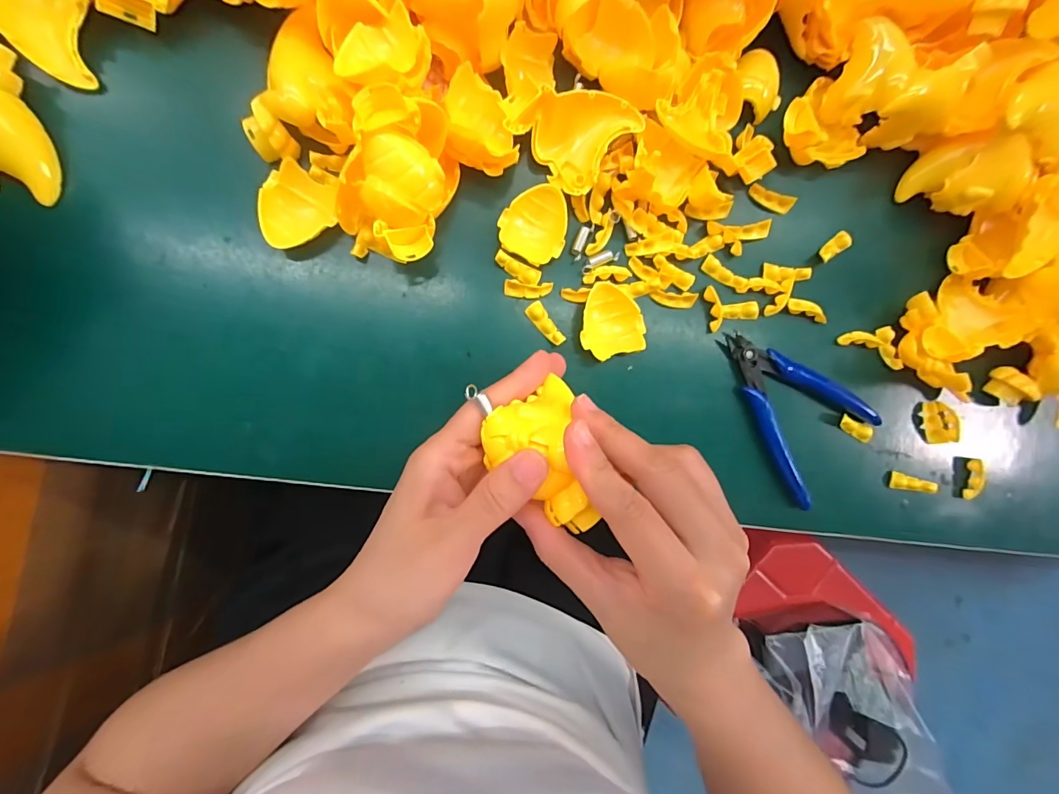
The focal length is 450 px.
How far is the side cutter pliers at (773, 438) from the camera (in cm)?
30.0
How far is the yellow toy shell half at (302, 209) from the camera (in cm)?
25.1
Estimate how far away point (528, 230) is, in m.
0.264
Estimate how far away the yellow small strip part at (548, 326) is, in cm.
27.7
